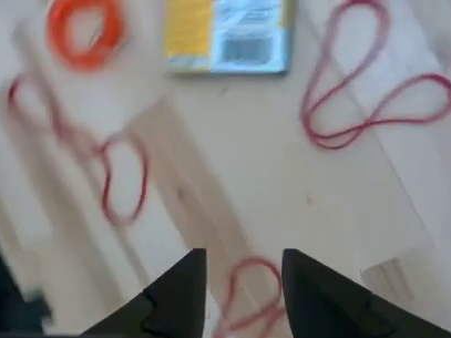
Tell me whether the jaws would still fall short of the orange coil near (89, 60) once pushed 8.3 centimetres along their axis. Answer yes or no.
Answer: Yes.
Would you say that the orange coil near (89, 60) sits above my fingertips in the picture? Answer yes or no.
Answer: Yes.
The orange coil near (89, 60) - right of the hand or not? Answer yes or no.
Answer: No.
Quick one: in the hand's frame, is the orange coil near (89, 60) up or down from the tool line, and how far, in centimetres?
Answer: 6.0 up
